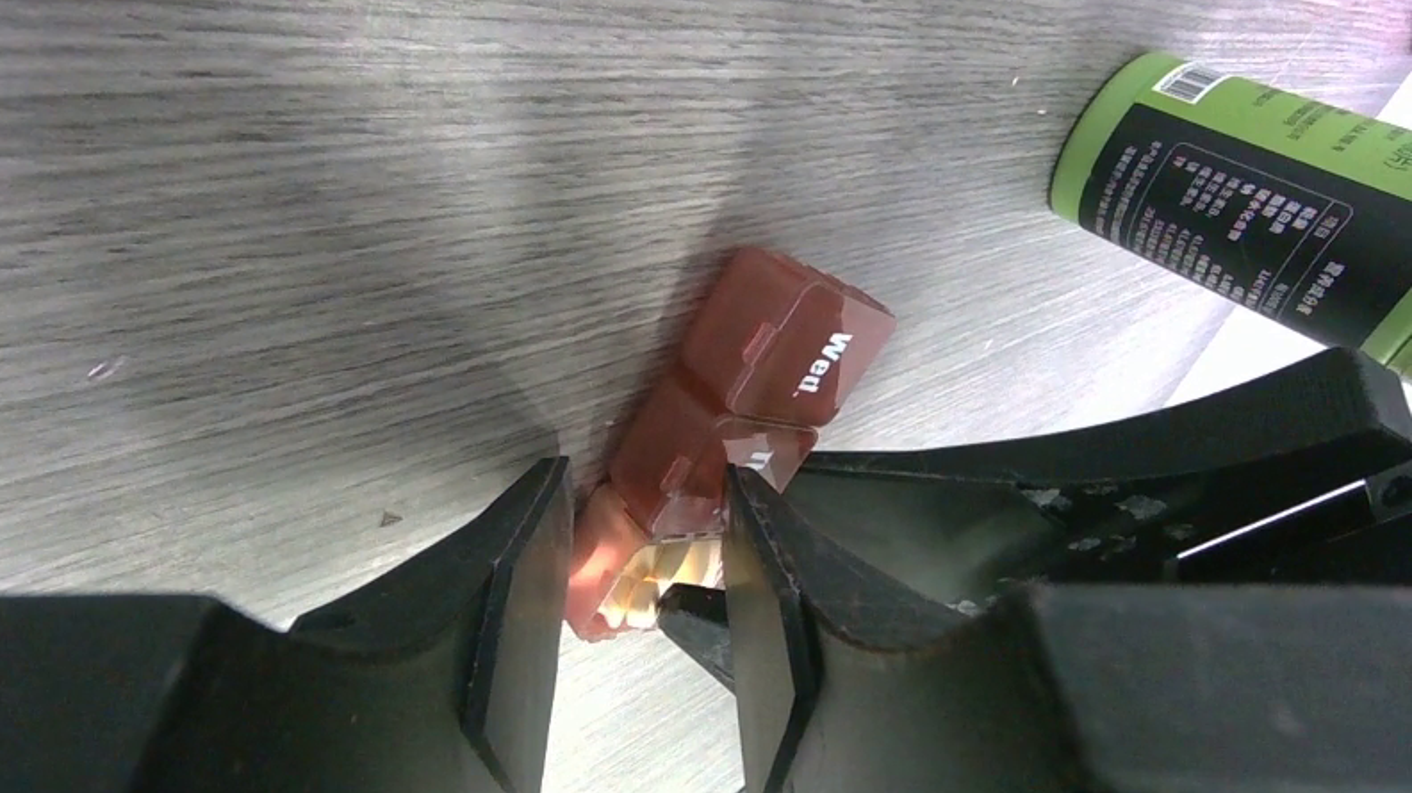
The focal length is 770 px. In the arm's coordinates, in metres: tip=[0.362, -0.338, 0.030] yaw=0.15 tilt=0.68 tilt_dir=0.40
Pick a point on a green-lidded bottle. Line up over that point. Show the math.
Green-lidded bottle: at (1241, 180)
Spot straight below the gripper: (639, 472)
Gap right in the picture ~ 0.155 m
Gap up in the picture ~ 0.028 m
Picture right, in the arm's axes = (cos(yaw), sin(yaw)) = (cos(0.15), sin(0.15)) = (0.989, 0.149)
Picture up, in the arm's axes = (-sin(yaw), cos(yaw)) = (-0.149, 0.989)
Move = gap right * picture right + gap up * picture up = 0.155 * (0.989, 0.149) + 0.028 * (-0.149, 0.989) = (0.149, 0.051) m
Target = tip + move = (0.362, -0.338) + (0.149, 0.051) = (0.511, -0.287) m
Length of the move = sqrt(0.149**2 + 0.051**2) = 0.157 m
Lined up before the move (within 0.02 m)? 0.157 >= 0.02, so no
